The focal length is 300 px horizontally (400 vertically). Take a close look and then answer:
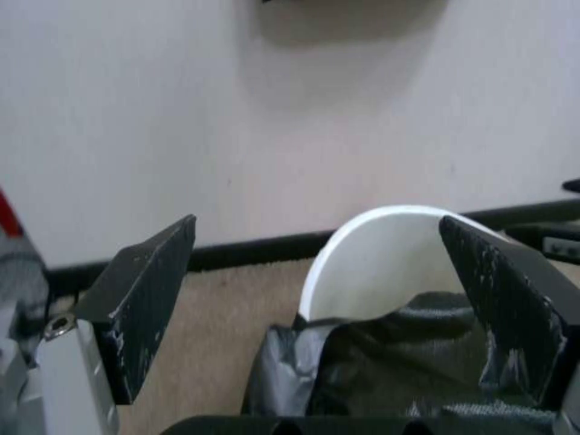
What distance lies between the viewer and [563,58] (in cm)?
50.6

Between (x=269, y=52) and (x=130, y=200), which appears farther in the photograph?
(x=130, y=200)

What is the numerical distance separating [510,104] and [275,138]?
43.6 cm

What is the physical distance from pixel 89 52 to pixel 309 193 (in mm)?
383

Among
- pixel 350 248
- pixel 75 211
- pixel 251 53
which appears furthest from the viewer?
pixel 75 211

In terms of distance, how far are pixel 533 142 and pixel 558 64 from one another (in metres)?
0.121

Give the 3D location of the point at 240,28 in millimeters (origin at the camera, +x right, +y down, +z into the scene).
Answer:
(-70, -199, 412)

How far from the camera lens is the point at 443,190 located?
2.045 ft

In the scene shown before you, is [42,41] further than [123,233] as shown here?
No

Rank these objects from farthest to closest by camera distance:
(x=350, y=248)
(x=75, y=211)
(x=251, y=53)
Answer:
(x=75, y=211), (x=251, y=53), (x=350, y=248)

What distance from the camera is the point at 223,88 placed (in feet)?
1.481

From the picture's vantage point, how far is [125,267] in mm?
89

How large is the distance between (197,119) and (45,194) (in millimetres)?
286

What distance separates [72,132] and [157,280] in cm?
47.8

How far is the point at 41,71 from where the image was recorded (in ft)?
1.331

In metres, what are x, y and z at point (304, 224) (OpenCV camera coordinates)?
(0.029, 0.010, 0.613)

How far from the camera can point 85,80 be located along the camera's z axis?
1.372 feet

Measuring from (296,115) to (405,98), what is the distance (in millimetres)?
188

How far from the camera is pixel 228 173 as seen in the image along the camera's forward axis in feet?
1.727

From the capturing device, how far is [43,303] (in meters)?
0.580

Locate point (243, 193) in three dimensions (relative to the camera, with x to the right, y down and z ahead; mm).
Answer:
(-87, -35, 554)

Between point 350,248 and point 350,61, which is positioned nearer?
point 350,248

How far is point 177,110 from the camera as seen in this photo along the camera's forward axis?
0.459 meters
